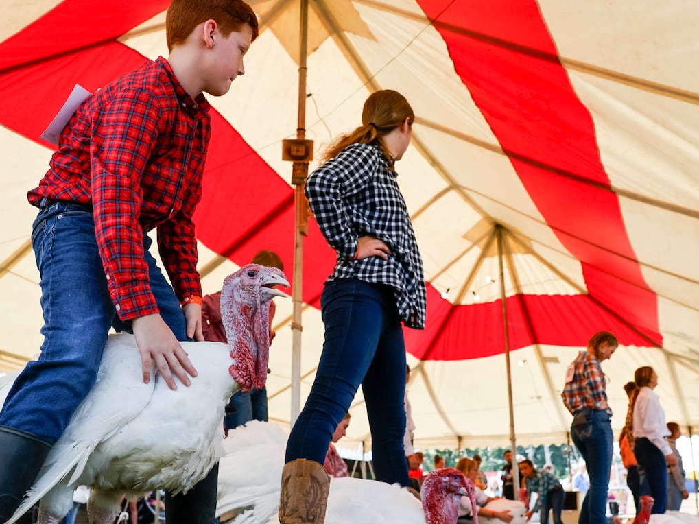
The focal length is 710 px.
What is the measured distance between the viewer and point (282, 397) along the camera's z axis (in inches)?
362

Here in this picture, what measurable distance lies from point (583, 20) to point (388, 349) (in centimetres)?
199

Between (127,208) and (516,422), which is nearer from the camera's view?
(127,208)

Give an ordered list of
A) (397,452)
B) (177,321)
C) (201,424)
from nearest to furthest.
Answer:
1. (201,424)
2. (177,321)
3. (397,452)

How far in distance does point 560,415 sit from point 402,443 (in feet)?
29.1

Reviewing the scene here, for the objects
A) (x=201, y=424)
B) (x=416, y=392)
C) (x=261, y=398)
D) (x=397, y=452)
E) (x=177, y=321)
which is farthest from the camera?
(x=416, y=392)

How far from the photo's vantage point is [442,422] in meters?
11.1

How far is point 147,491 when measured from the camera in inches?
67.2

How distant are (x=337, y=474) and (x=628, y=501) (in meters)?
31.2

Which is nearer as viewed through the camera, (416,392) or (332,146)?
(332,146)

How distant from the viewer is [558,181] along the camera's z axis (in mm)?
5468

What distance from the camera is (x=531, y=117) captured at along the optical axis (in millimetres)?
4688

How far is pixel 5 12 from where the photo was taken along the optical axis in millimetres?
3748

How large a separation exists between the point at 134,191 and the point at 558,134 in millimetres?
3597

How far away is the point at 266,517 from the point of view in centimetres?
279

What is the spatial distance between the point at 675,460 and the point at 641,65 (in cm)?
416

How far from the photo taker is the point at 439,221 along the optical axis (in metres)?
7.87

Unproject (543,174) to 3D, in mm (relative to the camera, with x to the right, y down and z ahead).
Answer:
(1513, -680, 5495)

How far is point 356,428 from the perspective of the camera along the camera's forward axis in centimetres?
1070

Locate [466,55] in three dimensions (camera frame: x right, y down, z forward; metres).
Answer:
(0.74, -1.30, 4.51)

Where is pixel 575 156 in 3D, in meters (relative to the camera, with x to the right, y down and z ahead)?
(1.55, -0.72, 4.84)

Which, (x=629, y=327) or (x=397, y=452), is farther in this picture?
(x=629, y=327)

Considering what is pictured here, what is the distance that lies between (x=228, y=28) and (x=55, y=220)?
68 centimetres
